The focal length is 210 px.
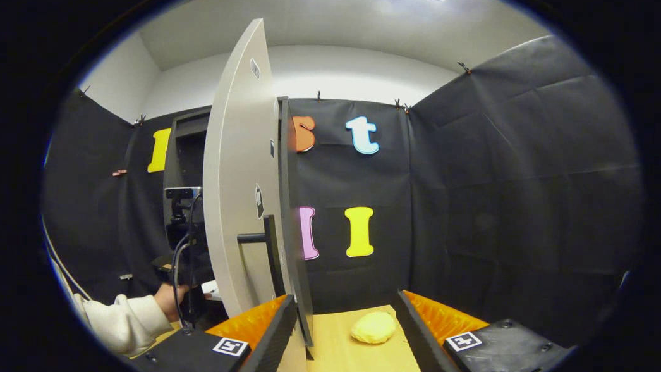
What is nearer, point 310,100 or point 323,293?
point 323,293

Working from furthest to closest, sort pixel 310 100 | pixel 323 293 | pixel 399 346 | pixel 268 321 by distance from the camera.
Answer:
pixel 310 100, pixel 323 293, pixel 399 346, pixel 268 321

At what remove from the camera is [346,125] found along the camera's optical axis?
1248 mm

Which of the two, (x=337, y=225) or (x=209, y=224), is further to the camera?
(x=337, y=225)

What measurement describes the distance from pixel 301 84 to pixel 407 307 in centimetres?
157.4

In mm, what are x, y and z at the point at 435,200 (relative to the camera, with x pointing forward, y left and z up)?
(1005, -579, -79)

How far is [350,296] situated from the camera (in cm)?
108.4

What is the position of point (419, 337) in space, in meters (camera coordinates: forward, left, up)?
(0.071, -0.047, -0.090)

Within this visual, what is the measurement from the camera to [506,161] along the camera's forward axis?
54.4 centimetres

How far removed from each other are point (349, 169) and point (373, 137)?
1.009 feet

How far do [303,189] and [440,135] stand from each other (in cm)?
83.7

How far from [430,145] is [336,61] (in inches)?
47.39

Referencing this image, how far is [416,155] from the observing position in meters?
1.201

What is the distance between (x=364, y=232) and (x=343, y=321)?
1.963 feet

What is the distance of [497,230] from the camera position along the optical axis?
58.4 centimetres

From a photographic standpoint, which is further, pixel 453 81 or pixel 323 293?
pixel 323 293

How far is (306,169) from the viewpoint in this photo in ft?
3.810

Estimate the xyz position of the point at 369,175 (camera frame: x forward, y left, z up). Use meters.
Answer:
(1.219, -0.241, 0.074)

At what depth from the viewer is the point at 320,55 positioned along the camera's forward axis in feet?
4.817

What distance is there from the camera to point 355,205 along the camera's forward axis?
1180mm

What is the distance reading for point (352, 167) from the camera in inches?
47.61

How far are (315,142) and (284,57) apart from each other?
1.011 meters

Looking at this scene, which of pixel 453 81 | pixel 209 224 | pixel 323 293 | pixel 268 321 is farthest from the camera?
pixel 323 293
